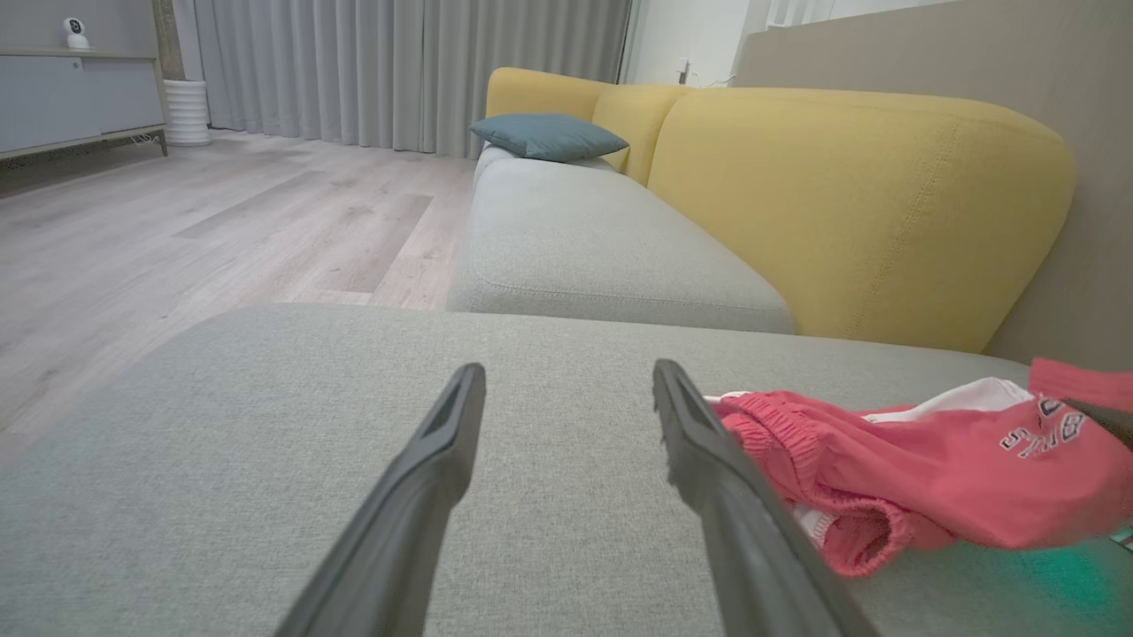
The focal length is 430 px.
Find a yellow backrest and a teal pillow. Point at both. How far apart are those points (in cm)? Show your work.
Yellow backrest: pixel (887, 197), depth ≈ 60.8 cm
Teal pillow: pixel (541, 135), depth ≈ 158.7 cm
Difference across the image ≈ 77.6 cm
Depth difference = 158.7 - 60.8 = 97.9 cm
Total distance = √(difference across the image² + depth difference²) = √(77.6² + 97.9²) = 124.9 cm
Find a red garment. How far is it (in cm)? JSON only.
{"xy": [1001, 474], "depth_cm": 22.4}
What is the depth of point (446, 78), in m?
3.189
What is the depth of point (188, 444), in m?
0.252
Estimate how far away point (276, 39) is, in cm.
291.1
